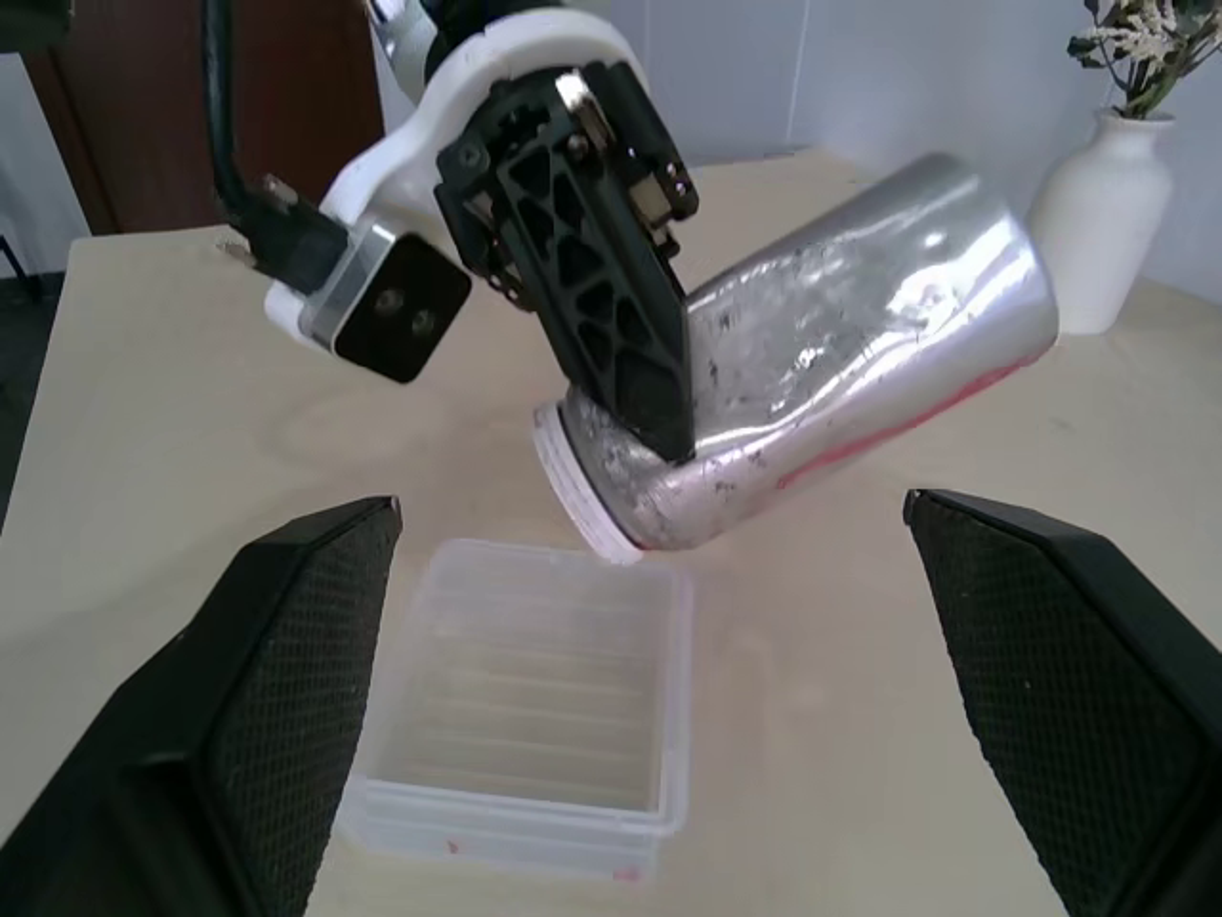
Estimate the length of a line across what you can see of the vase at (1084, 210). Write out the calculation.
True span ≈ 8.0 cm
Edge pixels: (1041, 192), (1154, 240)
Span in pixels = sqrt((1154 - 1041)^2 + (240 - 192)^2) = 123 px
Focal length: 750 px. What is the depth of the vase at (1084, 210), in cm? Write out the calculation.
Depth = focal length * true span / span in pixels = 750 * 8.0 / 123 = 48.8 cm
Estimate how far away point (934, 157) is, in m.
0.17
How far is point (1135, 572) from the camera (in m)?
0.07
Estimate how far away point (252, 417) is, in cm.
42.0
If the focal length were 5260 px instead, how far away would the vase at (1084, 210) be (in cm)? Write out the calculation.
Depth = focal length * true span / span in pixels = 5260 * 8.0 / 123 = 342.1 cm
